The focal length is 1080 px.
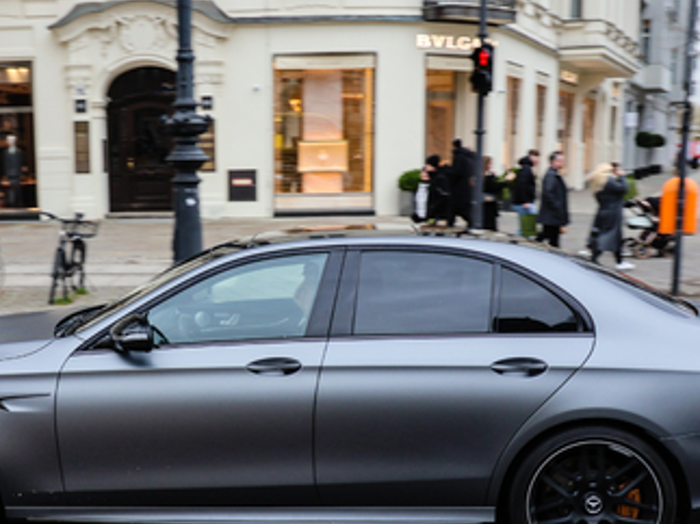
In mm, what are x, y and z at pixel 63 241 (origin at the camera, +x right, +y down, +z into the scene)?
(-3614, -268, 13452)

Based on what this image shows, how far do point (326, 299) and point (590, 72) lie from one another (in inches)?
1394

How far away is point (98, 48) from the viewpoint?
81.6ft

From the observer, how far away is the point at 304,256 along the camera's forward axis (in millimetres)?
4818

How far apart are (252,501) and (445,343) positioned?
1.06m

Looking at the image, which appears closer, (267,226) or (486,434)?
(486,434)

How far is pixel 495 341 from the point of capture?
467 cm

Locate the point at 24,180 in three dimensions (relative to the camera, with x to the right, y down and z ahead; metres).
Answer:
(-7.87, -1.99, 25.74)

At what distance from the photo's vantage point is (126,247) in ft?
64.7

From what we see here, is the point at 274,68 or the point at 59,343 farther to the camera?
the point at 274,68

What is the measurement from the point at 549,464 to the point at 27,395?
2232 mm

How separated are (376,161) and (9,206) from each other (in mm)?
8909

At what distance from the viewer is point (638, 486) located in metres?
4.66

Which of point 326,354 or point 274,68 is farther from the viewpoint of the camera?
point 274,68

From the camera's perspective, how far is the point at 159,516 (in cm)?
460

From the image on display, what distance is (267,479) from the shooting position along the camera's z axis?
15.0 feet

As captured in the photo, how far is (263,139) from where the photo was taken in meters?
25.1

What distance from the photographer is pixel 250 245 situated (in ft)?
16.2

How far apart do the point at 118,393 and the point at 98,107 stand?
2144 cm

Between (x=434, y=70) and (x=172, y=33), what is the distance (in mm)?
6166

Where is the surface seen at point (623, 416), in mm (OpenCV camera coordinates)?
(1109, 638, 4571)
